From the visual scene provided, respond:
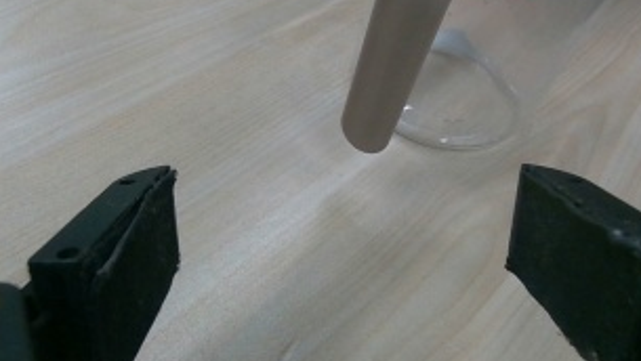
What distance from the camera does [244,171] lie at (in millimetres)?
167

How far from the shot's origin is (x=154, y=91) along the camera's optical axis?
183 millimetres

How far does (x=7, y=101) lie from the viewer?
6.72 inches

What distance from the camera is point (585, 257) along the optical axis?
7.6 centimetres

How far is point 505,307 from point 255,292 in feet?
0.26

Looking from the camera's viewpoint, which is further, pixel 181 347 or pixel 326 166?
pixel 326 166

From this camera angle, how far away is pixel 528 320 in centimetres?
14.8

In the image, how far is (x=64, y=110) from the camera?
0.17m

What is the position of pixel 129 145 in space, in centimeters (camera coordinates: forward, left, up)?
(16.7, 7.1, 1.3)

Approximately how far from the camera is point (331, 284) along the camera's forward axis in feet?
0.48

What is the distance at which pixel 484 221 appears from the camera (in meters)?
0.17

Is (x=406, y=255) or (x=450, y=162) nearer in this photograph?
(x=406, y=255)

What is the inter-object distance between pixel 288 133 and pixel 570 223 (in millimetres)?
118

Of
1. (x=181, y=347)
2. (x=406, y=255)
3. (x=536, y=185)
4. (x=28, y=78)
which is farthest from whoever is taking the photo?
(x=28, y=78)

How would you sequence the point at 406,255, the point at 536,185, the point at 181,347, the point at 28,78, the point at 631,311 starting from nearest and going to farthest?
the point at 631,311 < the point at 536,185 < the point at 181,347 < the point at 406,255 < the point at 28,78

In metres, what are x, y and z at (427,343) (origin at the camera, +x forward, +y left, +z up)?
(0.140, -0.032, -0.049)

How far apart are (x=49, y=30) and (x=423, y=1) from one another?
0.564ft

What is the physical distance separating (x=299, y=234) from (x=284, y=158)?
3.2cm

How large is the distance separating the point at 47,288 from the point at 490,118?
6.11 inches

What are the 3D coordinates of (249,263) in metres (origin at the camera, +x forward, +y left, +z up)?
(0.147, 0.023, -0.026)

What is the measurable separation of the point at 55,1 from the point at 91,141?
0.09m

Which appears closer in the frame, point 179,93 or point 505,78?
point 505,78

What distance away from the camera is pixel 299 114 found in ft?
0.61
